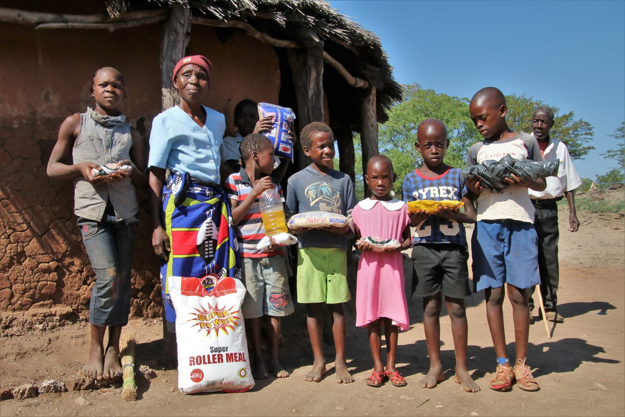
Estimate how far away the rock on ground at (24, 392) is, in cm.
276.8
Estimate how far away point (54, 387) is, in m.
2.84
